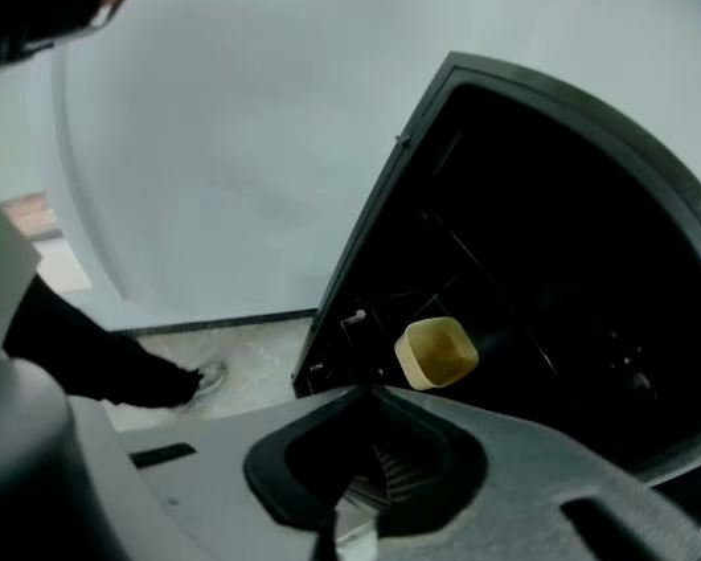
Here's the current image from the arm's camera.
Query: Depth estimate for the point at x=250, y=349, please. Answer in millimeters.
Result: about 883 mm
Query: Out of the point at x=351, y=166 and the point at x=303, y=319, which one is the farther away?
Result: the point at x=303, y=319
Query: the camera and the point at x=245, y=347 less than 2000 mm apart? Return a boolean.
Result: true
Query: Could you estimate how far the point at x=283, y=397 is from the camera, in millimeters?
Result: about 791 mm
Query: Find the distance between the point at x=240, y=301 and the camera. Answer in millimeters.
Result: about 807 mm
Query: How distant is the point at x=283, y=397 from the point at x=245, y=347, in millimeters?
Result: about 299 mm
